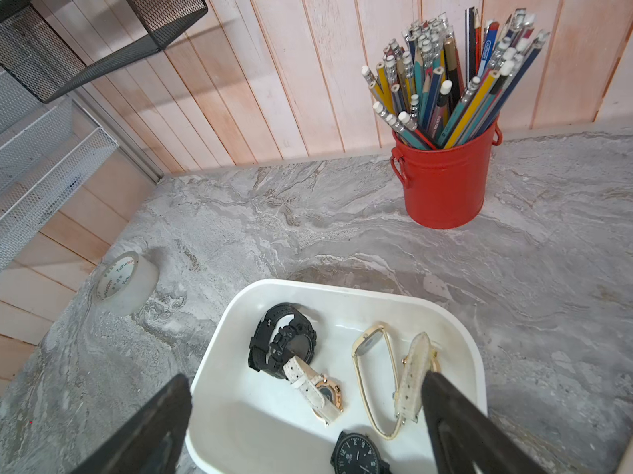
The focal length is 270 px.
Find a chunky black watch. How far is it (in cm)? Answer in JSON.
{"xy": [294, 342], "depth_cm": 27.8}
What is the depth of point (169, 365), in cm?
38.2
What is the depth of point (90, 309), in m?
0.533
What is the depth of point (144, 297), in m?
0.471
